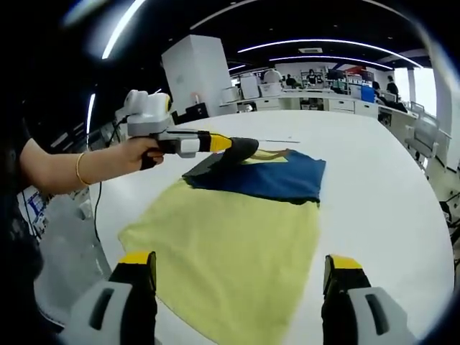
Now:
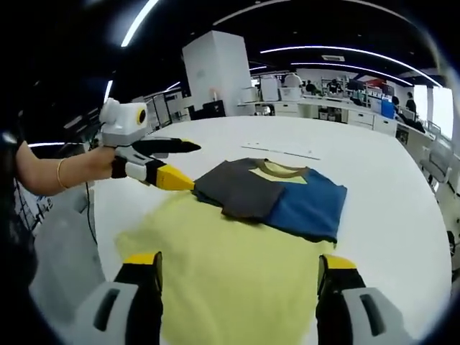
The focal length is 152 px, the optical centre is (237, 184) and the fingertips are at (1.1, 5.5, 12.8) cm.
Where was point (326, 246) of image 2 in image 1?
[310, 206]
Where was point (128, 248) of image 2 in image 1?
[131, 238]
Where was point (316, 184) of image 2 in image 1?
[296, 161]
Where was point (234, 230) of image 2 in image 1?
[228, 206]
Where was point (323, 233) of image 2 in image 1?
[306, 195]
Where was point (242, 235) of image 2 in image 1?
[236, 209]
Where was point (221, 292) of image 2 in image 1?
[223, 257]
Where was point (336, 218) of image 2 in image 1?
[317, 184]
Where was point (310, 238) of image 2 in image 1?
[295, 201]
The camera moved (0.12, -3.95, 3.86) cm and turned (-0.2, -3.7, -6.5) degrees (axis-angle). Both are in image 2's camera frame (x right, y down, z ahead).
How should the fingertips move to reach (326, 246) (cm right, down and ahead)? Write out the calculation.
In image 1: (310, 206)
Lens distortion: too large to triangulate
Depth ~ 18.0 cm
Right of the camera ~ 12.9 cm
Down from the camera ~ 8.9 cm
Offset = (right, down, depth) - fingertips = (12.9, 8.9, 18.0) - (1.1, 5.5, 12.8) = (11.8, 3.4, 5.2) cm
Between the fingers? no
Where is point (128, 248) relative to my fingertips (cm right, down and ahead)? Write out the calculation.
In image 1: (131, 238)
Lens distortion: too large to triangulate
Depth ~ 22.4 cm
Right of the camera ~ -21.7 cm
Down from the camera ~ 12.6 cm
Offset = (right, down, depth) - fingertips = (-21.7, 12.6, 22.4) - (1.1, 5.5, 12.8) = (-22.8, 7.1, 9.6) cm
Between the fingers? no
